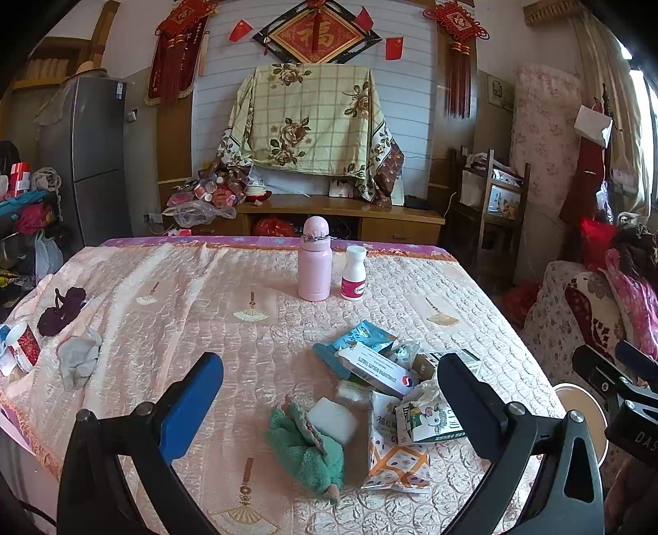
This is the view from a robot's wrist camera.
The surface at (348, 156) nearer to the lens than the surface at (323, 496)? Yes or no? no
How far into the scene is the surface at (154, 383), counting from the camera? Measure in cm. 29.2 cm
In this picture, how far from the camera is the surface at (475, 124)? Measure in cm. 139.0 cm
